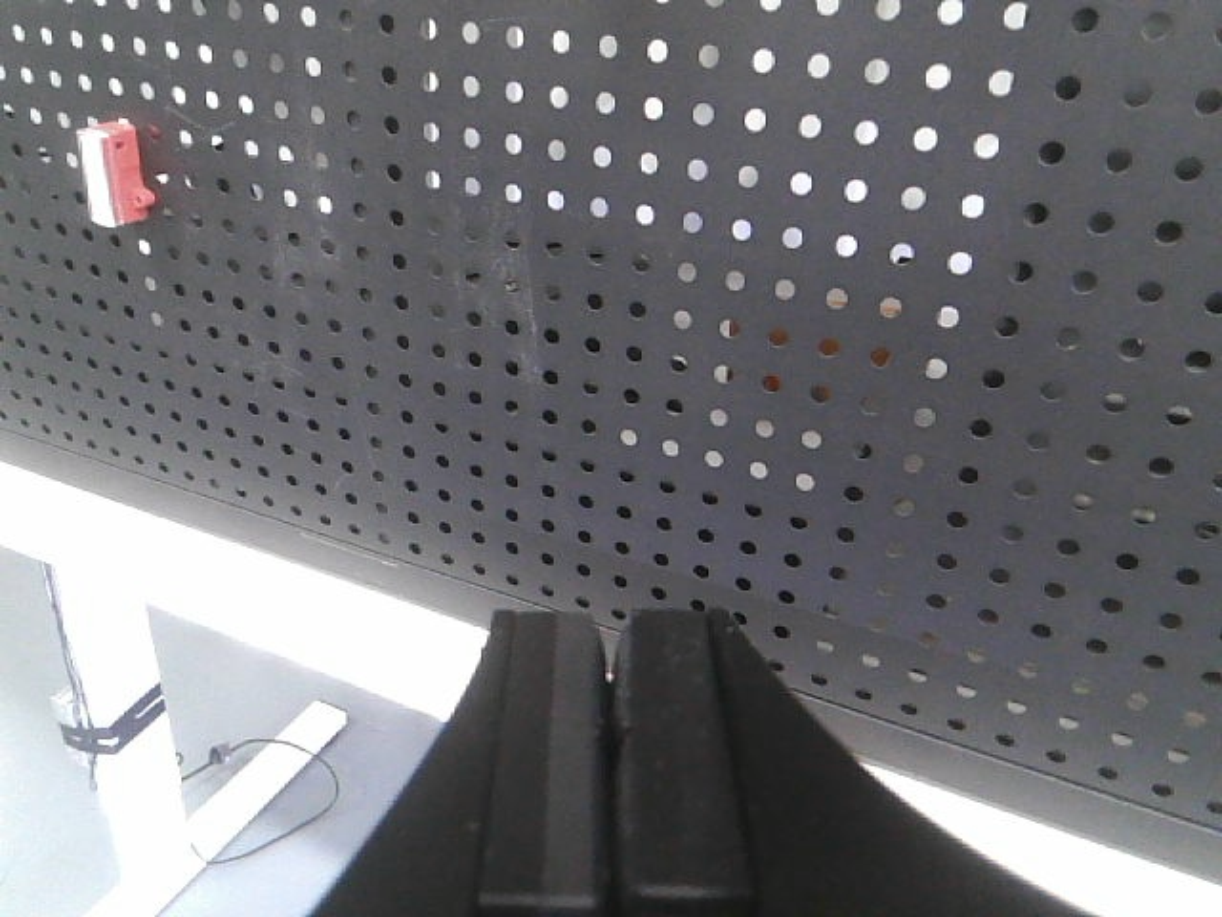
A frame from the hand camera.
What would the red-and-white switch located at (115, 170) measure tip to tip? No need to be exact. 0.04 m
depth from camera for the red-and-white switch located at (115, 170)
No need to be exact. 0.36 m
